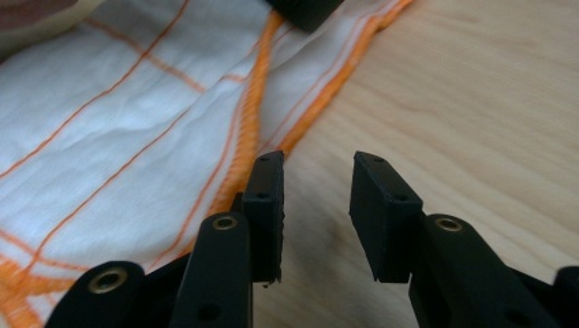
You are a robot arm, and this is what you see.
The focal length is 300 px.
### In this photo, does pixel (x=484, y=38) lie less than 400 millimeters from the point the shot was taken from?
yes

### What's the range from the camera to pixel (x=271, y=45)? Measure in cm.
Somewhere near 14.5 centimeters.

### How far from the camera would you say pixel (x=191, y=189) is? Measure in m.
Roughly 0.102 meters.

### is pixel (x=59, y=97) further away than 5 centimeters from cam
yes

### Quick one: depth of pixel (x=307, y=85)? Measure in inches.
5.9 inches.

